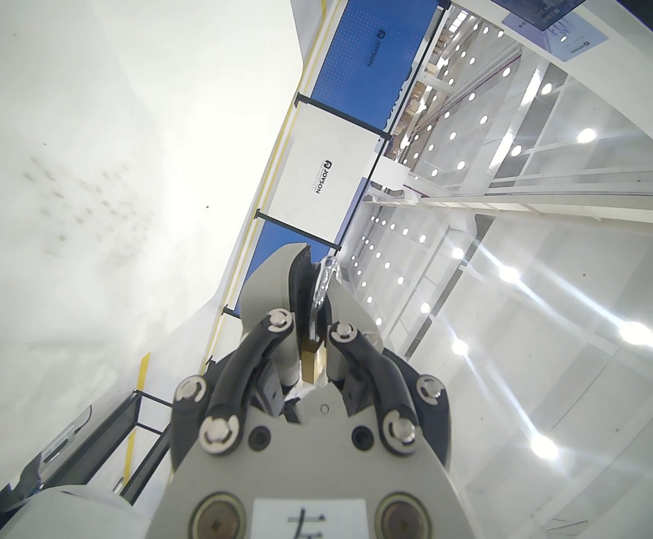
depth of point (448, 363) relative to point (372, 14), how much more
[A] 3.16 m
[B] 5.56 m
[B]
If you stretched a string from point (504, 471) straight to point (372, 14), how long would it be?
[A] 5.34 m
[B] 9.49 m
[B]
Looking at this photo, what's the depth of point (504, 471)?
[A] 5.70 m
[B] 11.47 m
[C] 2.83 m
[A]
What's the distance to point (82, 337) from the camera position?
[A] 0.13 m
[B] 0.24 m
[B]
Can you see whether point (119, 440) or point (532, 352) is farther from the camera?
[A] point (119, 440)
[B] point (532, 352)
[B]
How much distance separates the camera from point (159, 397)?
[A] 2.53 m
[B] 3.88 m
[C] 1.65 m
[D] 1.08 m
[A]
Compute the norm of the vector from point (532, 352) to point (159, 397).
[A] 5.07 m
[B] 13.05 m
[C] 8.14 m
[C]
